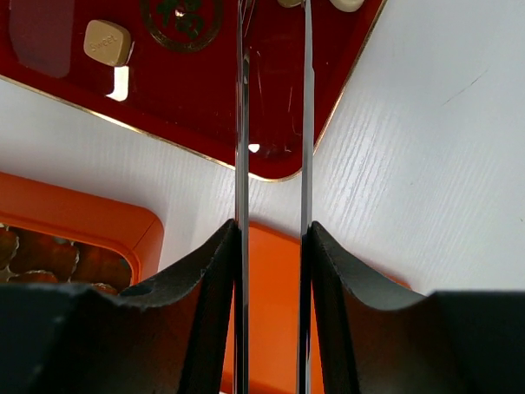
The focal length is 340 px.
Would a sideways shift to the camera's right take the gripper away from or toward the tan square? away from
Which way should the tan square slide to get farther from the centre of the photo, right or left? left
